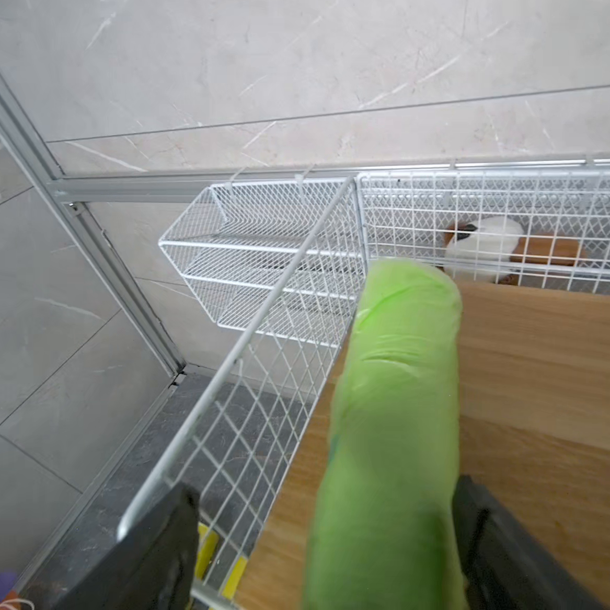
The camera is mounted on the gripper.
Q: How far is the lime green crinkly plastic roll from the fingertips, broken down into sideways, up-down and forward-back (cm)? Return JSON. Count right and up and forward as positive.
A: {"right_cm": 1.2, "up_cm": -0.7, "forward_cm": -1.0}
